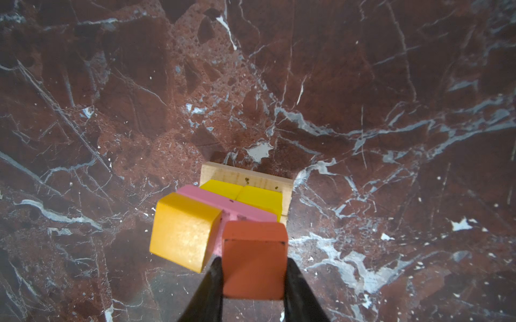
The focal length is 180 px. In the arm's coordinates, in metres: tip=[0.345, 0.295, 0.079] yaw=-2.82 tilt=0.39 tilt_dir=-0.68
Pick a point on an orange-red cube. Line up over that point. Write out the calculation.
Orange-red cube: at (254, 237)
Going straight down, the gripper lands at: (249, 266)
Error right in the image ≈ 0.005 m
Error up in the image ≈ 0.022 m
Image right, in the arm's axes = (cos(yaw), sin(yaw)) = (cos(-2.82), sin(-2.82)) = (-0.949, -0.316)
Image up, in the arm's axes = (-sin(yaw), cos(yaw)) = (0.316, -0.949)
Move = error right * image right + error up * image up = 0.005 * (-0.949, -0.316) + 0.022 * (0.316, -0.949) = (0.002, -0.022) m
Goal = tip + move = (0.345, 0.295) + (0.002, -0.022) = (0.347, 0.273) m
Distance to move = sqrt(0.002^2 + (-0.022)^2) = 0.022 m
Lined up to begin with (within 0.02 m)? 0.022 >= 0.02, so no
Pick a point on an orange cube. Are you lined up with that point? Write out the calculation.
Orange cube: at (184, 234)
Going straight down, the gripper lands at: (249, 266)
Error right in the image ≈ -0.031 m
Error up in the image ≈ 0.018 m
Image right, in the arm's axes = (cos(yaw), sin(yaw)) = (cos(-2.82), sin(-2.82)) = (-0.949, -0.316)
Image up, in the arm's axes = (-sin(yaw), cos(yaw)) = (0.316, -0.949)
Move = error right * image right + error up * image up = -0.031 * (-0.949, -0.316) + 0.018 * (0.316, -0.949) = (0.035, -0.007) m
Goal = tip + move = (0.345, 0.295) + (0.035, -0.007) = (0.380, 0.288) m
Distance to move = sqrt(0.035^2 + (-0.007)^2) = 0.036 m
Lined up (within 0.02 m)? 0.036 >= 0.02, so no
